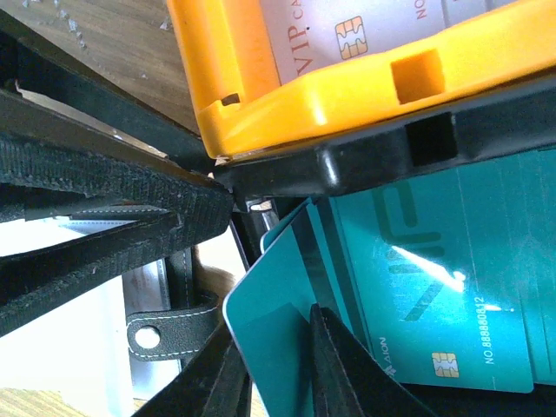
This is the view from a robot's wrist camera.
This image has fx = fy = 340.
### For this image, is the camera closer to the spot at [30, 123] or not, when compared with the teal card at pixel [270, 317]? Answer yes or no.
yes

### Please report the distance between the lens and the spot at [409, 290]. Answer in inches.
4.8 in

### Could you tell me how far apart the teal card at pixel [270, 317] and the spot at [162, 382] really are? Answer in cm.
11.4 cm

